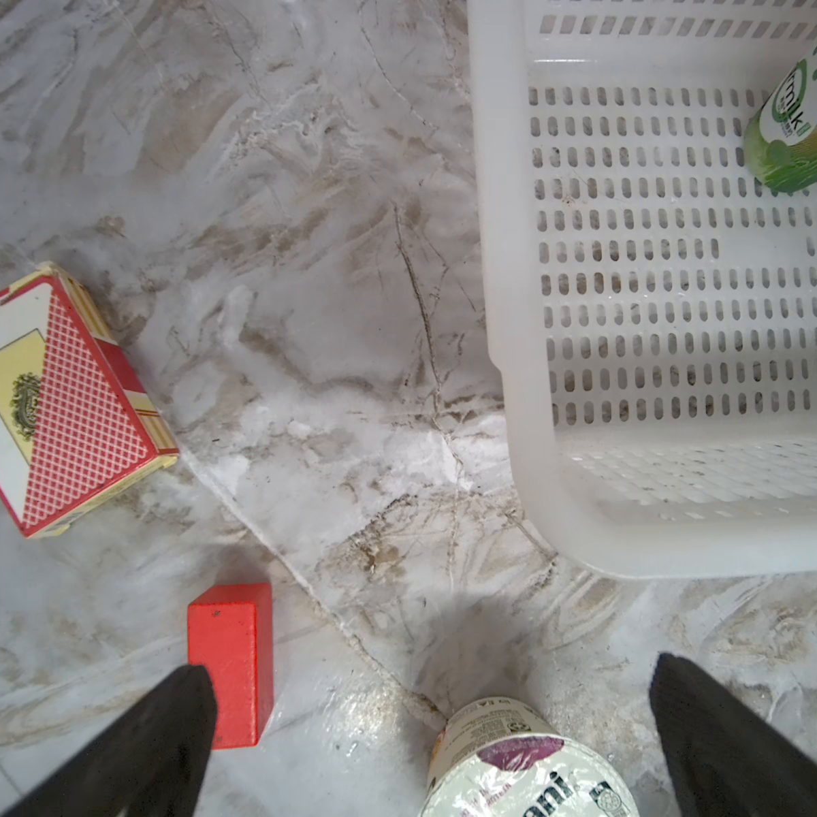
(1) Should the end effector go left or right so it's aligned with the green-sided yogurt cup located at (806,106)? Tell me briefly.
Solution: From what I can see, right.
(2) In gripper-forward terms, how far away is the green-sided yogurt cup located at (806,106) from the tips? Tell me briefly.
Solution: The green-sided yogurt cup located at (806,106): 7.0 in.
(3) vertical distance from gripper axis to the green-sided yogurt cup located at (806,106) (gripper frame)? Answer in a sentence.
Solution: Moving 4.5 in up aligns it.
